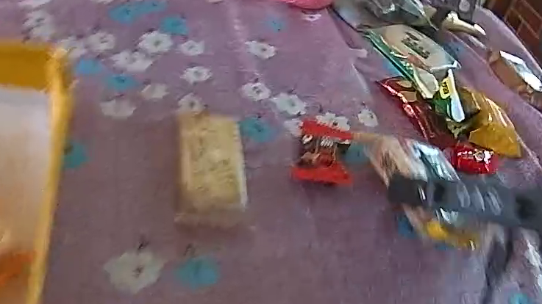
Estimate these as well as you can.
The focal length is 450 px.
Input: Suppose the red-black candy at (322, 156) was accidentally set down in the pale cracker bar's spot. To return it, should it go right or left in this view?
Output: right
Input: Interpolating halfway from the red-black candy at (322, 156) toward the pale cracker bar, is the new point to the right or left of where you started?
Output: left
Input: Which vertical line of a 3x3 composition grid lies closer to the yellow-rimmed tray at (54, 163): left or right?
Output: left
